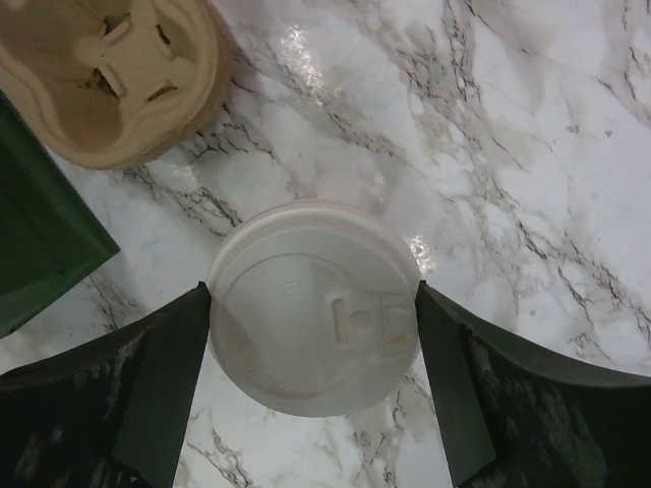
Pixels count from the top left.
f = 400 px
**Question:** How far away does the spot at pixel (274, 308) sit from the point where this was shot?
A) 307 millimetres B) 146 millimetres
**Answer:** B)

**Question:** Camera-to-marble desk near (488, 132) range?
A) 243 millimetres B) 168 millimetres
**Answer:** A)

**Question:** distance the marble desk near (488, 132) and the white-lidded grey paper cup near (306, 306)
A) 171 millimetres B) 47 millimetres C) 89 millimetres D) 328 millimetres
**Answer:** A)

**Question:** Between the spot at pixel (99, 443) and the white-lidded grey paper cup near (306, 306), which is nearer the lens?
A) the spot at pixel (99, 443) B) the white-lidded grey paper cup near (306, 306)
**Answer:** A)

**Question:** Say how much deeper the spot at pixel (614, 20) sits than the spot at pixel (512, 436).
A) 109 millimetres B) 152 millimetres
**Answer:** B)

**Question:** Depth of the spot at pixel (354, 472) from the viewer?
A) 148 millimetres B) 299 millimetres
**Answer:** B)

